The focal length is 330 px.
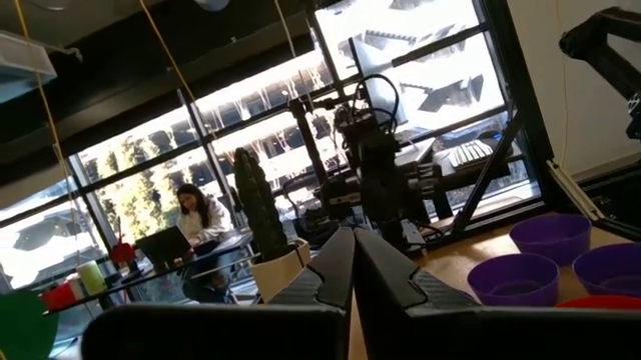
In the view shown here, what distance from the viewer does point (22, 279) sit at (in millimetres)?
3467

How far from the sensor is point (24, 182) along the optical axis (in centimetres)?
328.6

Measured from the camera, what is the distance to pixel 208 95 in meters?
3.138

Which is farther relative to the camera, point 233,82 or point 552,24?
point 233,82

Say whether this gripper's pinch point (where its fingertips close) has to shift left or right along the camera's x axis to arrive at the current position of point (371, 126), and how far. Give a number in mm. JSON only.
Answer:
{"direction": "right", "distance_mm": 74}

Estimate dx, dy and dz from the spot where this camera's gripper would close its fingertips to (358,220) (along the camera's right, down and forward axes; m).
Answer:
(0.047, 0.043, 0.433)

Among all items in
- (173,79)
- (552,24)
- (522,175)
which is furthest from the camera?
(173,79)

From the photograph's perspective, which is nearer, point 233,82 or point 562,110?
point 562,110

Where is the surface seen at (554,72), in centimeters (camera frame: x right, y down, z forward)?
(163.2, -78.4, 226.9)

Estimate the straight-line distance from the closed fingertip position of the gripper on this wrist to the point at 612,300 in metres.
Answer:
0.421

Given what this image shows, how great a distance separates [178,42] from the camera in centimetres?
276.9

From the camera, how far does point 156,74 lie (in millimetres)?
2831

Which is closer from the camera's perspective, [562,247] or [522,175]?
[562,247]

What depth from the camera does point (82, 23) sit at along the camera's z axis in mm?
2706

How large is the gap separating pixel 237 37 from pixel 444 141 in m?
2.069

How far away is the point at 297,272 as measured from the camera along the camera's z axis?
62.2cm

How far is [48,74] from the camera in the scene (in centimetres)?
266.5

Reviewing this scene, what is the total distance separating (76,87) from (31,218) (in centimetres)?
156.6

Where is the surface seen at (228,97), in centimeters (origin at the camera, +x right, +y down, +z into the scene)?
(-91.7, -82.9, 312.7)

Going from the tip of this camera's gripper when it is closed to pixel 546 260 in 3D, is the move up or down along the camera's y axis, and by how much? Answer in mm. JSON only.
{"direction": "down", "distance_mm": 94}

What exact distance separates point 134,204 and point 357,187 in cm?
349.6

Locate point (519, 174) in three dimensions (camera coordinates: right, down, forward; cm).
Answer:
(61.2, -2.7, 100.8)

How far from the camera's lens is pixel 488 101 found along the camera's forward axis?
298.1 centimetres

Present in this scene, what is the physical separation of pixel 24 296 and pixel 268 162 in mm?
2106

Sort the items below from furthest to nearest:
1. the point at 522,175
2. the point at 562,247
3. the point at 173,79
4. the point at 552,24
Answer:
the point at 173,79
the point at 552,24
the point at 522,175
the point at 562,247

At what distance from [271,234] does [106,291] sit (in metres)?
1.806

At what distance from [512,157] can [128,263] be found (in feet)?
8.368
